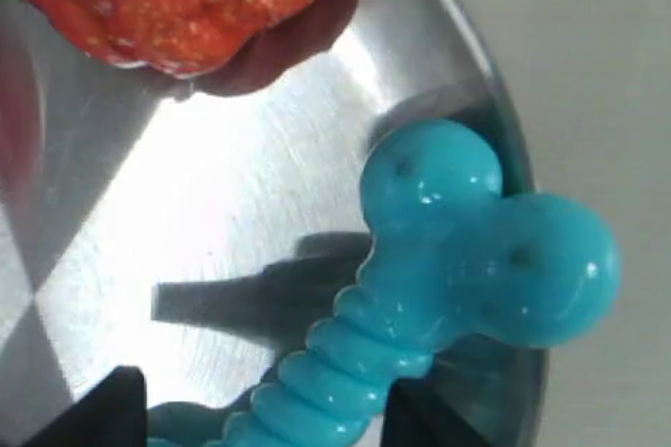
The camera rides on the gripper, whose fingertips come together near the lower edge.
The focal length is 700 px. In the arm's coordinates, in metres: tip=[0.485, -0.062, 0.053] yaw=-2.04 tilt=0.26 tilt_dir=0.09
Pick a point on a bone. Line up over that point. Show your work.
Bone: at (366, 348)
Where the gripper would land: (276, 381)
Offset right in the image ≈ 0.019 m
Offset up in the image ≈ 0.009 m
Image right, in the arm's axes = (cos(yaw), sin(yaw)) = (cos(-2.04), sin(-2.04)) = (-0.452, -0.892)
Image up, in the arm's axes = (-sin(yaw), cos(yaw)) = (0.892, -0.452)
Move = offset right × image right + offset up × image up = 0.019 × (-0.452, -0.892) + 0.009 × (0.892, -0.452) = (-0.001, -0.021) m
Target = tip + move = (0.485, -0.062) + (-0.001, -0.021) = (0.484, -0.083) m
Distance to move = √((-0.001)² + (-0.021)²) = 0.021 m
Lined up to begin with (within 0.02 m)? 0.021 ≥ 0.02, so no
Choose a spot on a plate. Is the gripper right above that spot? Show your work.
Plate: at (126, 219)
Where the gripper would land: (276, 381)
Offset right in the image ≈ -0.044 m
Offset up in the image ≈ 0.031 m
Image right, in the arm's axes = (cos(yaw), sin(yaw)) = (cos(-2.04), sin(-2.04)) = (-0.452, -0.892)
Image up, in the arm's axes = (-sin(yaw), cos(yaw)) = (0.892, -0.452)
Move = offset right × image right + offset up × image up = -0.044 × (-0.452, -0.892) + 0.031 × (0.892, -0.452) = (0.048, 0.025) m
Target = tip + move = (0.485, -0.062) + (0.048, 0.025) = (0.533, -0.037) m
Distance to move = √(0.048² + 0.025²) = 0.054 m
Lined up (within 0.02 m)? 0.054 ≥ 0.02, so no
